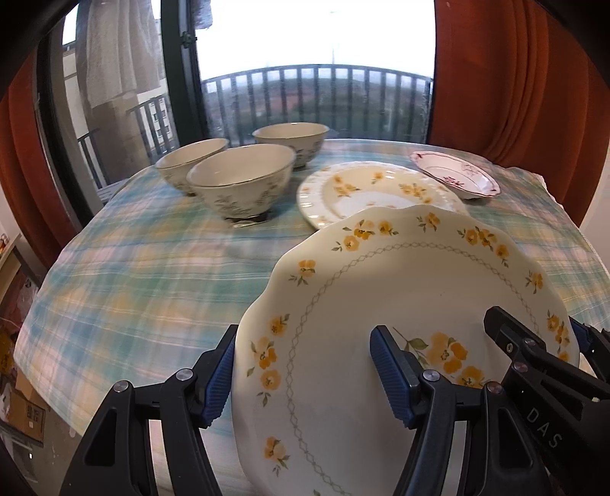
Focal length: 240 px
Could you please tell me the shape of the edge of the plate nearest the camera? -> Wavy, scalloped
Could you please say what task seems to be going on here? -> The gripper seems to be picking up or moving dishware on a table.
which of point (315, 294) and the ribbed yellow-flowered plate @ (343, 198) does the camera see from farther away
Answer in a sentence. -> Between point (315, 294) and the ribbed yellow-flowered plate @ (343, 198), the object deeper in the scene is the ribbed yellow-flowered plate @ (343, 198).
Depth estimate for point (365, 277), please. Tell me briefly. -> The z-distance from the camera to point (365, 277) is 14.3 cm.
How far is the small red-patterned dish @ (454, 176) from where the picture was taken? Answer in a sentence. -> The small red-patterned dish @ (454, 176) appears at a camera distance of 36.3 cm.
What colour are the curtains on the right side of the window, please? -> Reddish-brown
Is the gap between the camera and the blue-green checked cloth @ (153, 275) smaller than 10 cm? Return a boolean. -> false
